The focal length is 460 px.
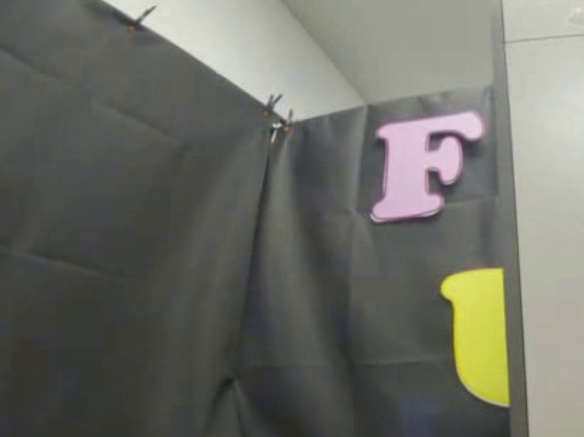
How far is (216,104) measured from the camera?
1.175m

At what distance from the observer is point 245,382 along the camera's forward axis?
40.22 inches

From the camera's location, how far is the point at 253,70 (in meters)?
1.849

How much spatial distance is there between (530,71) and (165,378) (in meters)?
0.858

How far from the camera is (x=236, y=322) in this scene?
1.075 meters

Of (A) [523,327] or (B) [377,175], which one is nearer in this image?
(A) [523,327]

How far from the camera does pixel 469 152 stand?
1.073 metres

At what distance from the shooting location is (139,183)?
934mm

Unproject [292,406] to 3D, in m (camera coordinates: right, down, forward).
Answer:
(-0.026, 0.467, 0.960)

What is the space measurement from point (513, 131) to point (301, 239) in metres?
0.747

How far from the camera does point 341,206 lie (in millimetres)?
1139

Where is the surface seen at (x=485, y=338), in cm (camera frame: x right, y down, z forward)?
(39.4, 28.2, 84.4)

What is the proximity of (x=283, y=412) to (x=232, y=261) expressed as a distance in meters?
0.414

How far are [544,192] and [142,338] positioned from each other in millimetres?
766

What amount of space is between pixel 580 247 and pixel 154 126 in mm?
908

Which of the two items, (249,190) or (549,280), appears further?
(249,190)

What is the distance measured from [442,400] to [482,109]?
0.867 meters

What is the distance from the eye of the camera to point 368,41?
2.341m

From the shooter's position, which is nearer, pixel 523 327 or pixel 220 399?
pixel 523 327

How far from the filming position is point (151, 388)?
823 millimetres

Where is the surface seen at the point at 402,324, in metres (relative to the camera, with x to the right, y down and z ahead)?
(0.239, 0.262, 0.946)
